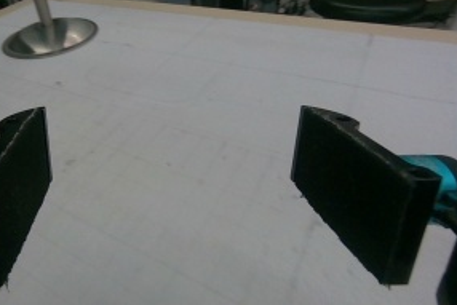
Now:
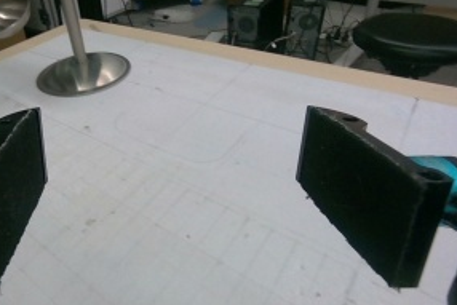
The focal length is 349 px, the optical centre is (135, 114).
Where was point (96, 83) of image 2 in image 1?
[64, 45]
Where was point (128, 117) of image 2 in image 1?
[100, 70]
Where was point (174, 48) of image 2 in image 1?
[141, 10]
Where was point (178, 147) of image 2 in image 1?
[151, 92]
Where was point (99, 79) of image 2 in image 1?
[67, 40]
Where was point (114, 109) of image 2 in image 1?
[84, 65]
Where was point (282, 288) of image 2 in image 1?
[261, 196]
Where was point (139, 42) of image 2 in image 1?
[105, 7]
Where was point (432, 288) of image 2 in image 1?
hidden
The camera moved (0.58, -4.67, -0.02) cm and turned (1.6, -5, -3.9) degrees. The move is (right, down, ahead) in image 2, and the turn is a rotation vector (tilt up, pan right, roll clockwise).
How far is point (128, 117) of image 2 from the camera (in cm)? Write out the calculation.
Same point in image 1: (100, 70)
Lens distortion: small
Without the rotation = (100, 70) rotated by (-1.6, 5, 3.9) degrees = (133, 79)
Parallax in y = 79 - 117 = -38 px
Pixels from centre = 79 - 114 = -35 px
Depth = (focal length * move down - pixels from centre * move ahead) / parallax = (349 * (-4.67) - (-35) * (-0.02)) / (-38) = (-1629.83 - 0.7) / (-38) = -1630.53 / (-38) = 42.9 cm
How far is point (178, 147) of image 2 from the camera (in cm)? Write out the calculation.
Same point in image 1: (151, 92)
Lens distortion: small
Without the rotation = (151, 92) rotated by (-1.6, 5, 3.9) degrees = (183, 104)
Parallax in y = 104 - 147 = -43 px
Pixels from centre = 104 - 114 = -10 px
Depth = (focal length * move down - pixels from centre * move ahead) / parallax = (349 * (-4.67) - (-10) * (-0.02)) / (-43) = (-1629.83 - 0.2) / (-43) = -1630.03 / (-43) = 37.9 cm
